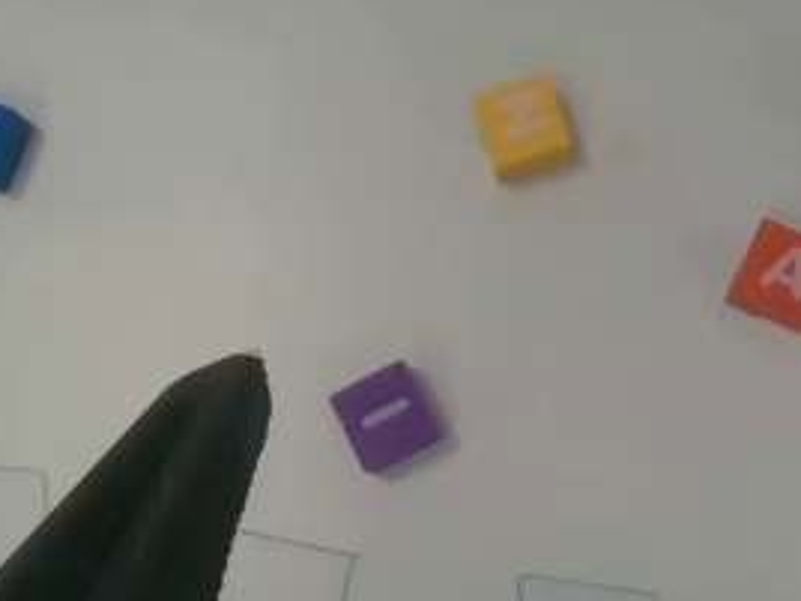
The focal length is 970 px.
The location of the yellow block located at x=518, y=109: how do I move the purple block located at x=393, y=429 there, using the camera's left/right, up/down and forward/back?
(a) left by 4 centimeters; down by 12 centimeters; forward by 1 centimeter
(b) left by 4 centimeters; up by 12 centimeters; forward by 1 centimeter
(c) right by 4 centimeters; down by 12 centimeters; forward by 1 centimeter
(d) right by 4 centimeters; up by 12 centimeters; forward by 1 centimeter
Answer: (d)
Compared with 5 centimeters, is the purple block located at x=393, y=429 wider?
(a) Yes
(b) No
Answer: (b)
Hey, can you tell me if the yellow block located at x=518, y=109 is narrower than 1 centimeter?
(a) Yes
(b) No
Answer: (b)
